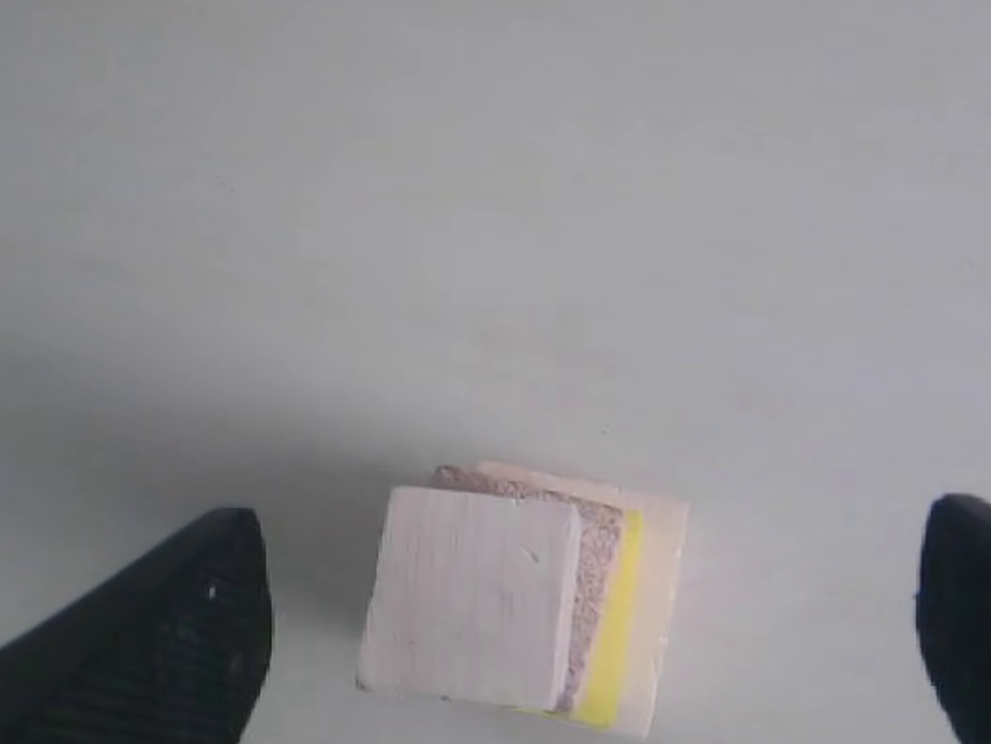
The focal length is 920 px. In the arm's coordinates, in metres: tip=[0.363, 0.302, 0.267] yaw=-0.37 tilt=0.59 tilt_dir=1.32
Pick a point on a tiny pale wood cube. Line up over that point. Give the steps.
Tiny pale wood cube: at (471, 606)
Where the gripper would land: (614, 553)
Offset right in the image ≈ -0.028 m
Offset up in the image ≈ -0.010 m
Image right, in the arm's axes = (cos(yaw), sin(yaw)) = (cos(-0.37), sin(-0.37)) = (0.932, -0.362)
Image up, in the arm's axes = (-sin(yaw), cos(yaw)) = (0.362, 0.932)
Move = offset right × image right + offset up × image up = -0.028 × (0.932, -0.362) + (-0.010) × (0.362, 0.932) = (-0.030, 0.001) m
Target = tip + move = (0.363, 0.302) + (-0.030, 0.001) = (0.333, 0.303) m
Length of the move = √((-0.030)² + 0.001²) = 0.030 m
Lined up before moving (within 0.02 m)? 0.030 ≥ 0.02, so no
